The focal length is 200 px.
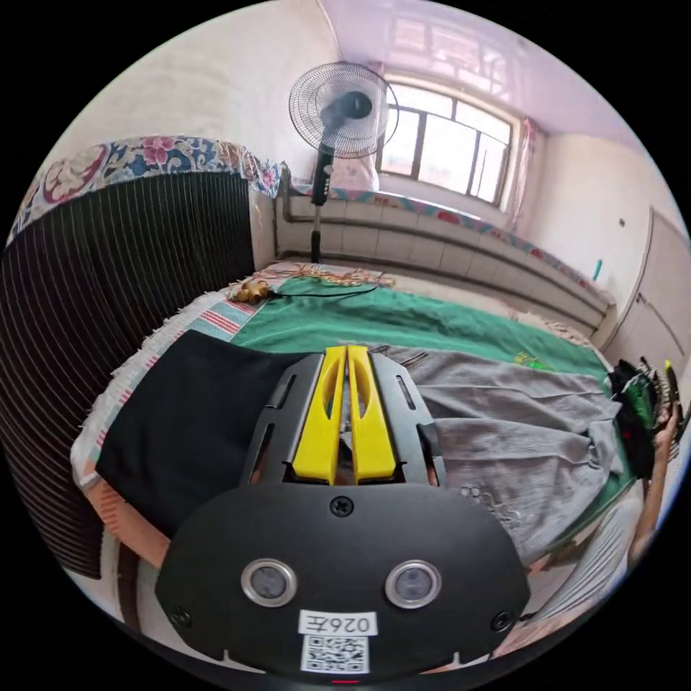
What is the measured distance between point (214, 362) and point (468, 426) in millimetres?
535

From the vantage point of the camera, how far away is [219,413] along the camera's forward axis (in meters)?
0.307

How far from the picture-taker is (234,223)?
2.280 feet

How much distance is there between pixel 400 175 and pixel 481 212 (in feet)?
5.493

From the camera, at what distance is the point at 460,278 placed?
1.513 m

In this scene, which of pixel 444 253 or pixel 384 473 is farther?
pixel 444 253

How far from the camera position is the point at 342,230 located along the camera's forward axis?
4.484 feet

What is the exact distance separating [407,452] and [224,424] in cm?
33.7

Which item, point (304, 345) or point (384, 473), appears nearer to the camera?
point (384, 473)

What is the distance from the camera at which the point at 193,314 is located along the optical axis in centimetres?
50.9

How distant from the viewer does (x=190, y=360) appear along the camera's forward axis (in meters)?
0.363

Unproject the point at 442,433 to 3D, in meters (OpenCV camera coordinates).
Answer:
(0.156, 0.135, 0.299)

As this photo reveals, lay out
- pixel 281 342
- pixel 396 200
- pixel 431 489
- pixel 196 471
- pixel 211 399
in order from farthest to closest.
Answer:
pixel 396 200, pixel 281 342, pixel 211 399, pixel 196 471, pixel 431 489

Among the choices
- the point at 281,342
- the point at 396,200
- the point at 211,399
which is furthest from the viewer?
the point at 396,200

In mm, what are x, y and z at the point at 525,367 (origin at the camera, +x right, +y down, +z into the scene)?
(581, 50, 513)

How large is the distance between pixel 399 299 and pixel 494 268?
53.10 inches

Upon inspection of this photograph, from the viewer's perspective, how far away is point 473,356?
1.712 feet

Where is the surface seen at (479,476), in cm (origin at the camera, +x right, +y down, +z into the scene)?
(22.7, 21.4, 26.6)

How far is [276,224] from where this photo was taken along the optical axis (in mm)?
1347

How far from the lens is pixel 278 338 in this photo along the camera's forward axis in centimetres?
53.4

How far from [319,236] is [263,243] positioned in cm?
41.5

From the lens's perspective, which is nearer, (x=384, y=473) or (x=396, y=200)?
(x=384, y=473)

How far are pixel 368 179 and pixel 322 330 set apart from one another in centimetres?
243.5
